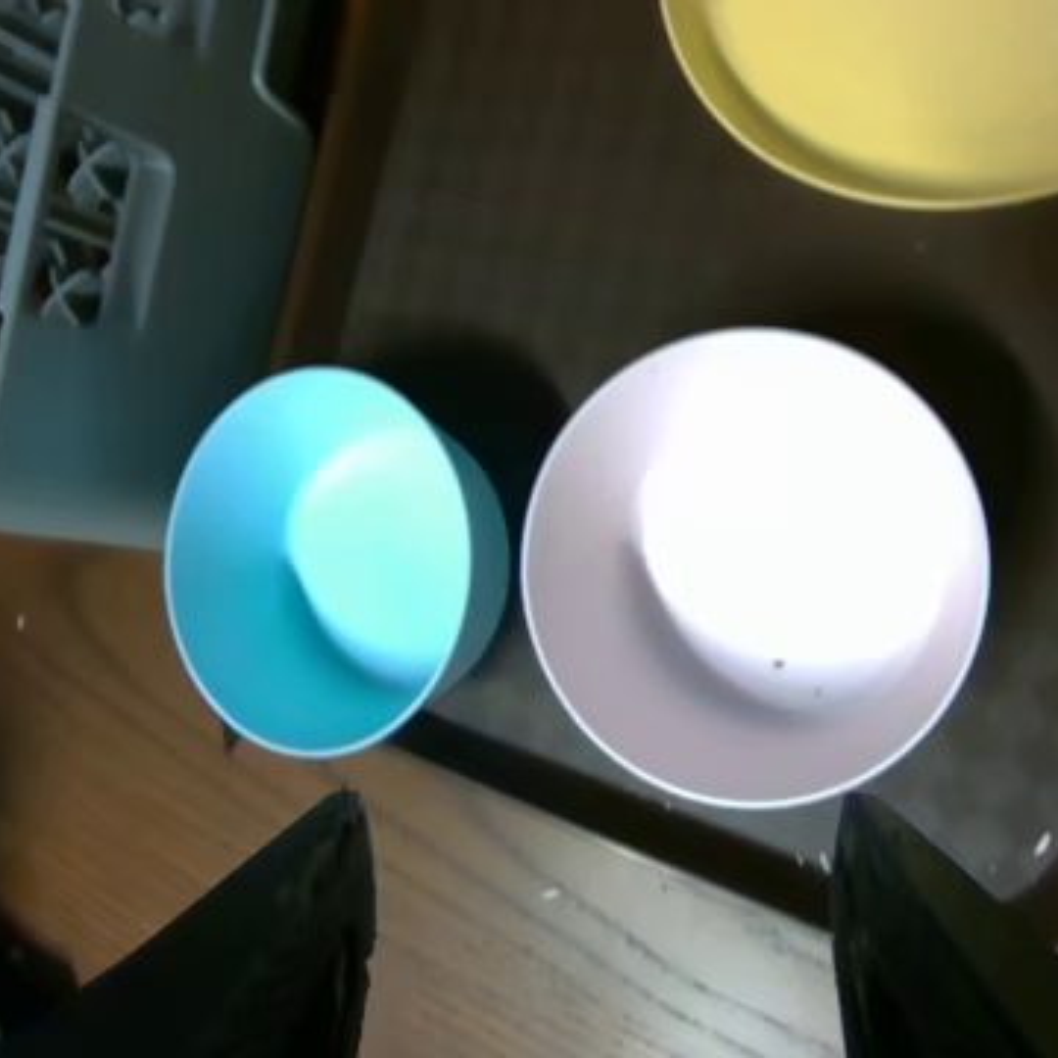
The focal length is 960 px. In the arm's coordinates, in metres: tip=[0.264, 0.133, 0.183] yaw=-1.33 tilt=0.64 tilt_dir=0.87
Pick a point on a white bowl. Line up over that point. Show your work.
White bowl: at (759, 548)
Where the gripper would land: (857, 706)
Gap right in the image ≈ -0.030 m
Gap up in the image ≈ 0.043 m
Image right, in the arm's axes = (cos(yaw), sin(yaw)) = (cos(-1.33), sin(-1.33)) = (0.238, -0.971)
Image up, in the arm's axes = (-sin(yaw), cos(yaw)) = (0.971, 0.238)
Move = gap right × image right + gap up × image up = -0.030 × (0.238, -0.971) + 0.043 × (0.971, 0.238) = (0.035, 0.039) m
New position = tip + move = (0.264, 0.133) + (0.035, 0.039) = (0.299, 0.172) m
Length of the move = √(0.035² + 0.039²) = 0.052 m
Lined up already (within 0.02 m)? 0.052 ≥ 0.02, so no
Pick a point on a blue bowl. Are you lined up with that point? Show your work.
Blue bowl: at (336, 562)
Where the gripper would land: (857, 706)
Gap right in the image ≈ -0.186 m
Gap up in the image ≈ 0.040 m
Image right, in the arm's axes = (cos(yaw), sin(yaw)) = (cos(-1.33), sin(-1.33)) = (0.238, -0.971)
Image up, in the arm's axes = (-sin(yaw), cos(yaw)) = (0.971, 0.238)
Move = gap right × image right + gap up × image up = -0.186 × (0.238, -0.971) + 0.040 × (0.971, 0.238) = (-0.005, 0.190) m
New position = tip + move = (0.264, 0.133) + (-0.005, 0.190) = (0.259, 0.323) m
Length of the move = √((-0.005)² + 0.190²) = 0.190 m
Lined up (within 0.02 m)? 0.190 ≥ 0.02, so no
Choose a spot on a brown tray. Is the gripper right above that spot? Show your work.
Brown tray: at (551, 224)
Where the gripper would land: (857, 706)
Gap right in the image ≈ -0.099 m
Gap up in the image ≈ 0.153 m
Image right, in the arm's axes = (cos(yaw), sin(yaw)) = (cos(-1.33), sin(-1.33)) = (0.238, -0.971)
Image up, in the arm's axes = (-sin(yaw), cos(yaw)) = (0.971, 0.238)
Move = gap right × image right + gap up × image up = -0.099 × (0.238, -0.971) + 0.153 × (0.971, 0.238) = (0.125, 0.133) m
New position = tip + move = (0.264, 0.133) + (0.125, 0.133) = (0.389, 0.266) m
Length of the move = √(0.125² + 0.133²) = 0.183 m
Lined up (within 0.02 m)? 0.183 ≥ 0.02, so no
